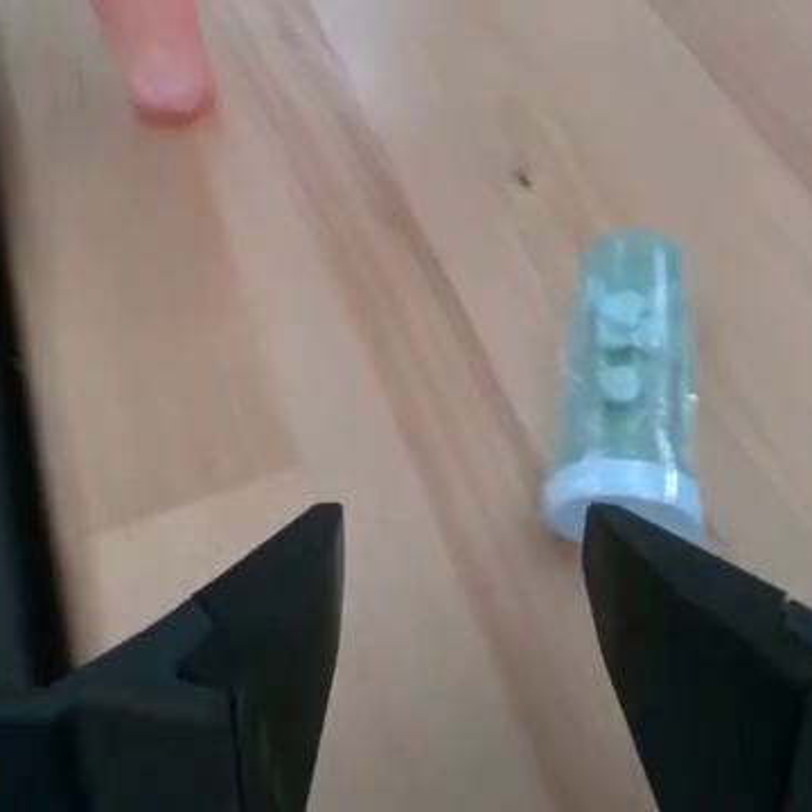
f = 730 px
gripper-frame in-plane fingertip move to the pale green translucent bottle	right 3 cm, then up 1 cm
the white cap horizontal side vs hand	right
